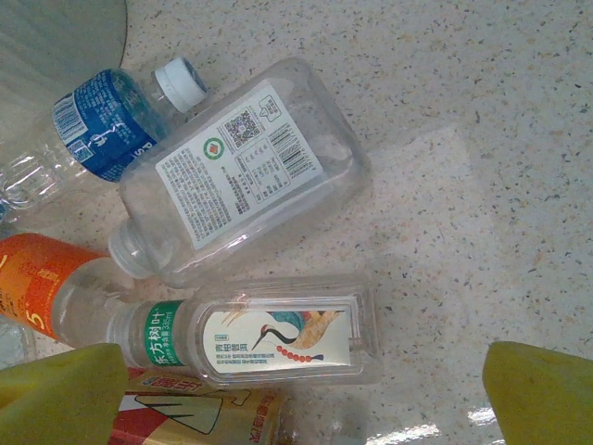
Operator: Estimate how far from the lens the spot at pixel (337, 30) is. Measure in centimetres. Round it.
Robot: 25 centimetres
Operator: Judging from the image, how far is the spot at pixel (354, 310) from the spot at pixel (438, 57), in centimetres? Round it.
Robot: 17 centimetres
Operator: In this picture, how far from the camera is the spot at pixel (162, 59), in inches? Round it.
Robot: 11 inches
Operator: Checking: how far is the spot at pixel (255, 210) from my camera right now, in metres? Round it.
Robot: 0.20 metres
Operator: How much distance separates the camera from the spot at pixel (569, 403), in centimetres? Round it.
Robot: 7 centimetres
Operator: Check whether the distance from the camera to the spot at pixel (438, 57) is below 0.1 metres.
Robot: nope
